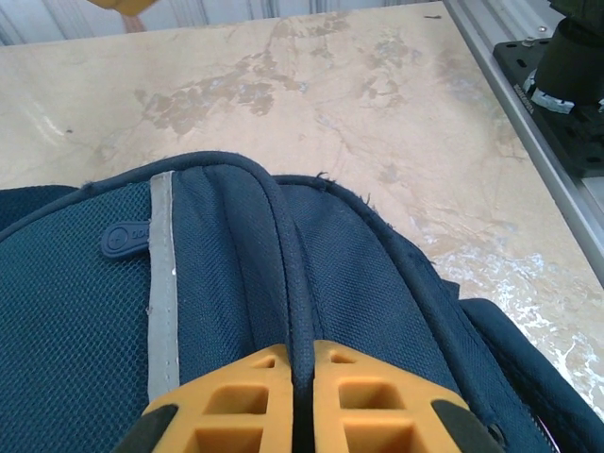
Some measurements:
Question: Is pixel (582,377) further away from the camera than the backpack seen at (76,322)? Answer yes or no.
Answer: yes

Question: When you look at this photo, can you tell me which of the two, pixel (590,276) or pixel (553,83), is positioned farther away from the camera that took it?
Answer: pixel (553,83)

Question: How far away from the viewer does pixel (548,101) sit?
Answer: 0.319 m

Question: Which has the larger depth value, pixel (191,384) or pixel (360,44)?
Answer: pixel (360,44)

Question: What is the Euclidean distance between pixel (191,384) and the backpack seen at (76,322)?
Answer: 0.083 m

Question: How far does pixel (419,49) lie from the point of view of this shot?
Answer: 0.422 m

